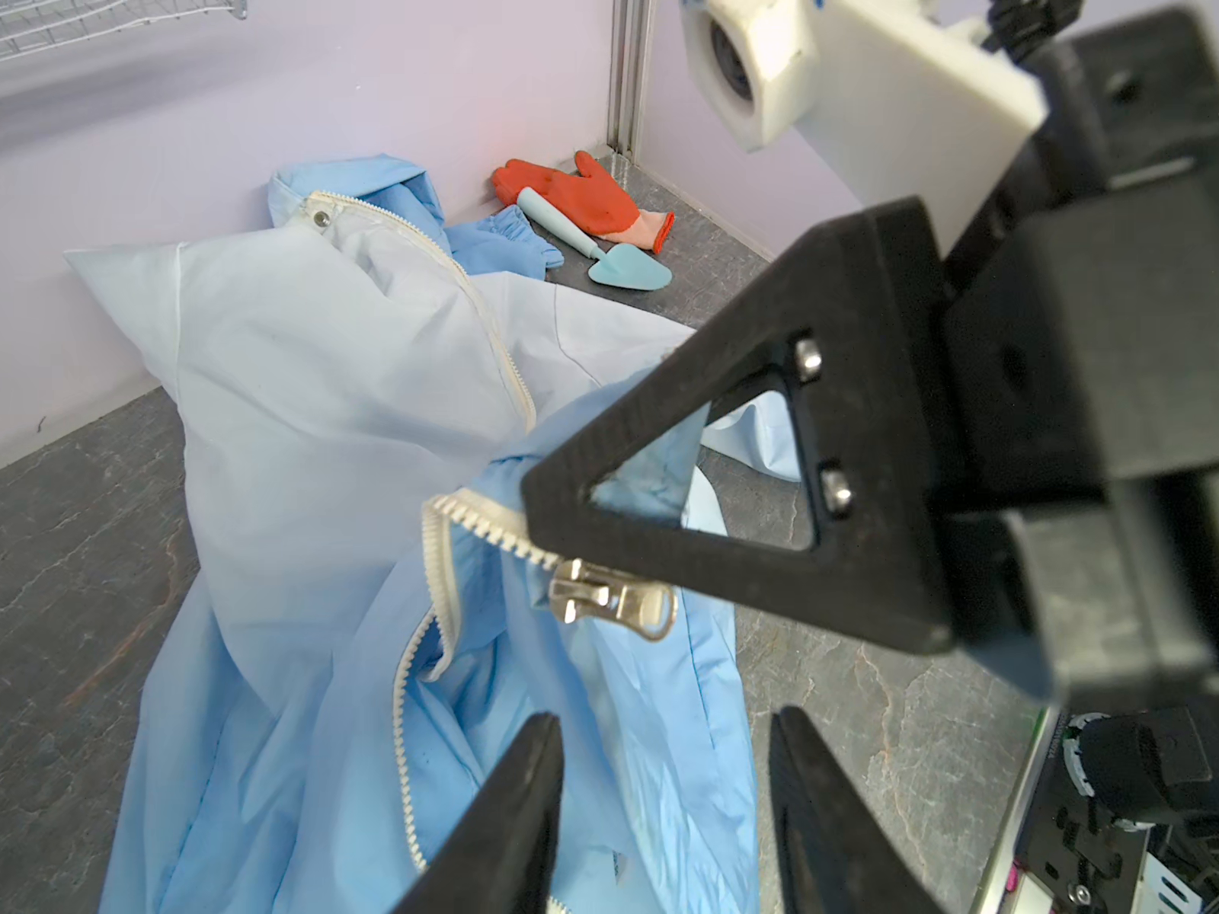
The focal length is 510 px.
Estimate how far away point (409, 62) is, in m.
0.486
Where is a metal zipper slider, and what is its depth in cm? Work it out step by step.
Location: (595, 592)
Edge pixels: (549, 584), (674, 620)
Size in pixels = sqrt((674 - 549)^2 + (620 - 584)^2) = 130 px
Physical size ≈ 2.8 cm
Depth = focal length * physical size / size in pixels = 510 * 2.8 / 130 = 11.0 cm
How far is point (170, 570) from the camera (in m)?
0.372
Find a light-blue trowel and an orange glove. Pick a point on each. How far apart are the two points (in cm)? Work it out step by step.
Light-blue trowel: pixel (625, 268), depth ≈ 56.9 cm
Orange glove: pixel (590, 198), depth ≈ 60.5 cm
Gap across the image ≈ 10.0 cm
Depth gap = 60.5 - 56.9 = 3.6 cm
Distance = sqrt(gap across the image^2 + depth gap^2) = sqrt(10.0^2 + 3.6^2) = 10.6 cm
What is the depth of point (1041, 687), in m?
0.056
